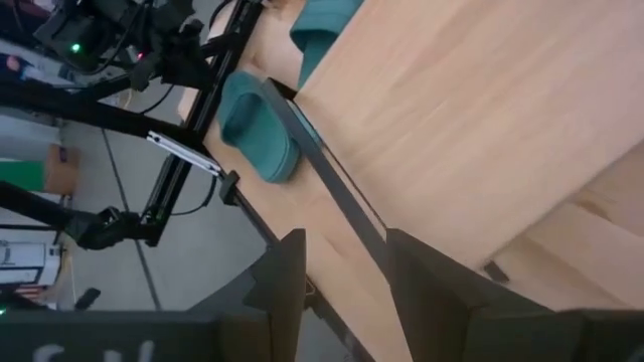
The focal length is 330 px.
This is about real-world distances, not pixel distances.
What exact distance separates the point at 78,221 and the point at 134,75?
0.380 m

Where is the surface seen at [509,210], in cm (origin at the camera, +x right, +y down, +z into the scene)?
(9.6, 1.4, 16.4)

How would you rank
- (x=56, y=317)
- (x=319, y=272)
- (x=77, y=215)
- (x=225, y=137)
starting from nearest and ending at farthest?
(x=56, y=317) < (x=319, y=272) < (x=225, y=137) < (x=77, y=215)

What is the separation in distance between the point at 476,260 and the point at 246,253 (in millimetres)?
1909

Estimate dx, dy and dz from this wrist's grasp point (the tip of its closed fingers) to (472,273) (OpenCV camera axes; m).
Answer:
(0.024, 0.002, -0.035)

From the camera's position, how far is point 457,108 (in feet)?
0.624

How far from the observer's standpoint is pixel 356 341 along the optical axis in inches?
14.88

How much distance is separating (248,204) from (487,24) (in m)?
0.455

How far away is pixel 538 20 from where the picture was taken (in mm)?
168

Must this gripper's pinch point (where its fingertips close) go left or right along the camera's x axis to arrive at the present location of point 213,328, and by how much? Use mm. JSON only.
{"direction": "left", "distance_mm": 22}

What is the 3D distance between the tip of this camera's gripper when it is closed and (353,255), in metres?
0.301

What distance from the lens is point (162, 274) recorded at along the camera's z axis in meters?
2.709

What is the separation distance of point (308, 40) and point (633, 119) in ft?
1.268

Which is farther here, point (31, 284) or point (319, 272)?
point (31, 284)

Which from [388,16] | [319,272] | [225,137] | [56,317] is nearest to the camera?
[56,317]

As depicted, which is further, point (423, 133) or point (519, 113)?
point (423, 133)

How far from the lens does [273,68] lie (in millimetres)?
580

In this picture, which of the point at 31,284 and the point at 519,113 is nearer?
the point at 519,113

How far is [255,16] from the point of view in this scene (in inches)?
25.15

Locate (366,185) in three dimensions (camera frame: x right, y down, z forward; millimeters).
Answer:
(33, 2, 223)

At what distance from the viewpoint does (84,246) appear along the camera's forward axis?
0.668m

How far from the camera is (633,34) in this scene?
0.143 m

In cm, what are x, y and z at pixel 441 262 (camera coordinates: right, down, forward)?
(3.0, 1.9, 7.9)

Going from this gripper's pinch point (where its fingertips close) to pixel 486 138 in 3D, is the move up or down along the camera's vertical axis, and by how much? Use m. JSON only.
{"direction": "up", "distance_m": 0.043}

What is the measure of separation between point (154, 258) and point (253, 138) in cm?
278.8

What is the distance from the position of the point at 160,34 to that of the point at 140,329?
52.7 centimetres

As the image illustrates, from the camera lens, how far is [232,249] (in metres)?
2.075
